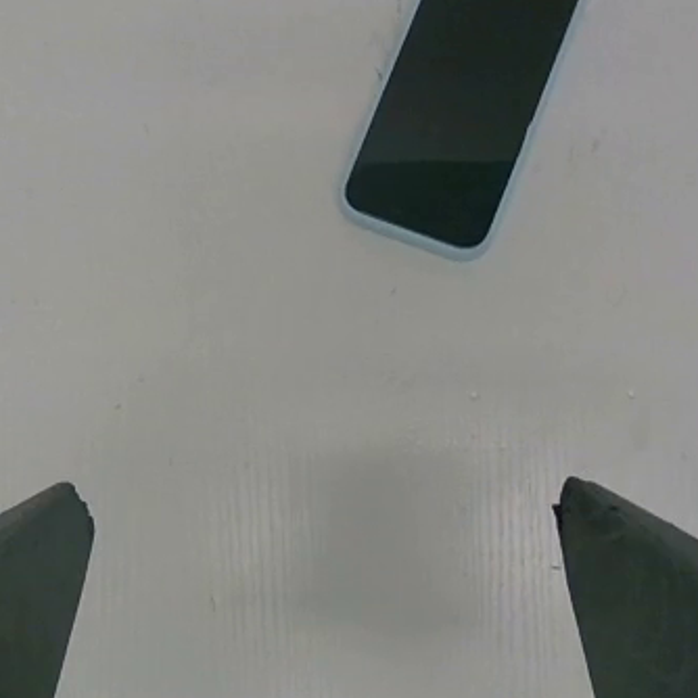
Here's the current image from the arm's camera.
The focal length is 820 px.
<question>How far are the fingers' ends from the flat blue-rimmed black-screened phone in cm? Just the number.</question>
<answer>28.3</answer>
